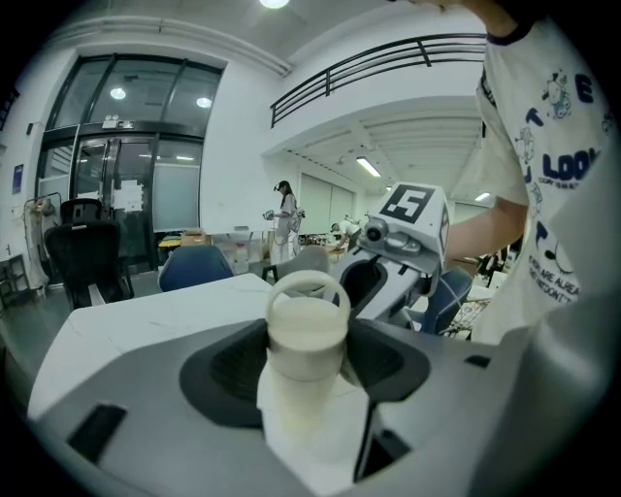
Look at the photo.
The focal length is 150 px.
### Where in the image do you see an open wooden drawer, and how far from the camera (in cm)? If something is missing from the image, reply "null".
null

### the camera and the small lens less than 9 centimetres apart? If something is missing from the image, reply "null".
nope

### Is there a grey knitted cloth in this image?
nope

